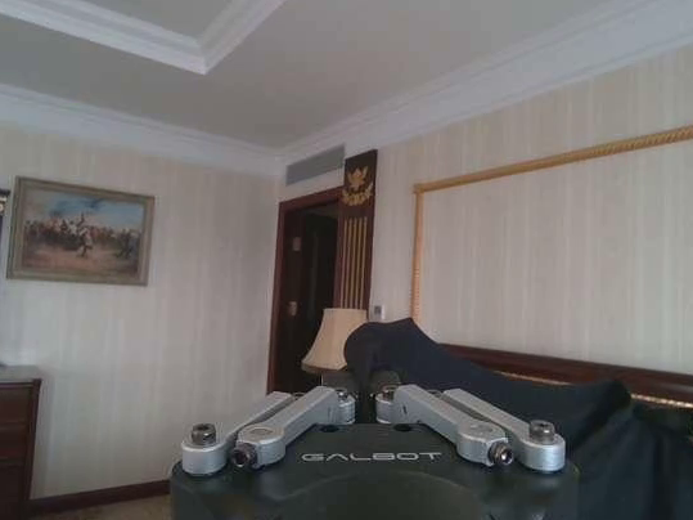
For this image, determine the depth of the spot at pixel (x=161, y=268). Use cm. Approximately 337.8 centimetres.
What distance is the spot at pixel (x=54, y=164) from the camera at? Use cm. Approximately 301.3 centimetres.
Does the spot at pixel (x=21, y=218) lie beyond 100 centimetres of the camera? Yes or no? Yes.
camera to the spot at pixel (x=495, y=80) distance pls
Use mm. Approximately 2323 millimetres.
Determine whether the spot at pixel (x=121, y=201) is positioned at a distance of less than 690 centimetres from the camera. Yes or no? Yes.
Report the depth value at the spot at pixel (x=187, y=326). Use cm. Approximately 346.5 centimetres.
